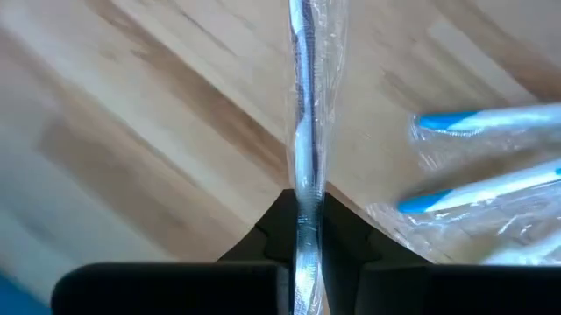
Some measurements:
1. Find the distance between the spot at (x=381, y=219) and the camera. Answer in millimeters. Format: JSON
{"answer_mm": 137}
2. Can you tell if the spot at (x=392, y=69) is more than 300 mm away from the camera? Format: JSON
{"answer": false}
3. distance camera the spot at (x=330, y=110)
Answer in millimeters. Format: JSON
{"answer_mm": 126}
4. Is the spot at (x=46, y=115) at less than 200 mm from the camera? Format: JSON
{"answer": true}
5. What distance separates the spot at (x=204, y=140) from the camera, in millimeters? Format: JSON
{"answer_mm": 139}
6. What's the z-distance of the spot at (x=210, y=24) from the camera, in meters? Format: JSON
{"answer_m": 0.129}
